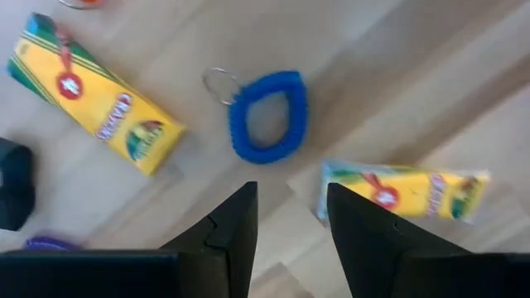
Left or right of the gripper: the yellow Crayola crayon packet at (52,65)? Left!
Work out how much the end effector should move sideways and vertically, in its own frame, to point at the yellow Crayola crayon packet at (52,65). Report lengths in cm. The gripper should go 12.7 cm left and 5.0 cm up.
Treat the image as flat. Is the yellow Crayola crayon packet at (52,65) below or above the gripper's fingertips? The yellow Crayola crayon packet at (52,65) appears above the gripper's fingertips in the image.
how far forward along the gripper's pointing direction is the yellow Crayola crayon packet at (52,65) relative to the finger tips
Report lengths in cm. That'd be 5.5 cm.
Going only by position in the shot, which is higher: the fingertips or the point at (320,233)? The fingertips are higher in the shot.
